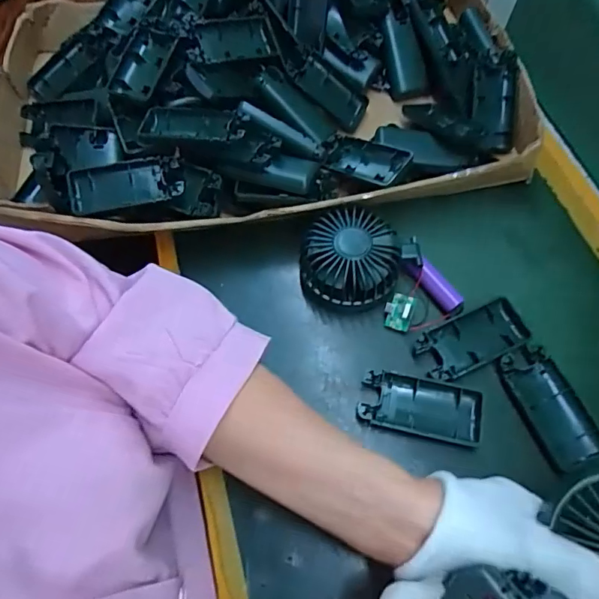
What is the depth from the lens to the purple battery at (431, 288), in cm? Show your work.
Edges: (403, 260), (452, 312)
Real size across the line of sight ≈ 6.3 cm
Apparent size = sqrt((452 - 403)^2 + (312 - 260)^2) = 71 px
Focal length ≈ 480 px
Distance from the camera = focal length * real size / apparent size = 480 * 6.3 / 71 = 42.6 cm
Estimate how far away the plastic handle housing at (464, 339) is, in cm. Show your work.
Edges: (427, 374), (525, 325)
Real size across the line of sight ≈ 9.2 cm
Apparent size = sqrt((525 - 427)^2 + (374 - 325)^2) = 110 px
Distance from the camera = focal length * real size / apparent size = 480 * 9.2 / 110 = 40.1 cm
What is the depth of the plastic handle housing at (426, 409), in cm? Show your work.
Edges: (359, 403), (480, 430)
Real size across the line of sight ≈ 9.9 cm
Apparent size = sqrt((480 - 359)^2 + (430 - 403)^2) = 124 px
Distance from the camera = focal length * real size / apparent size = 480 * 9.9 / 124 = 38.3 cm
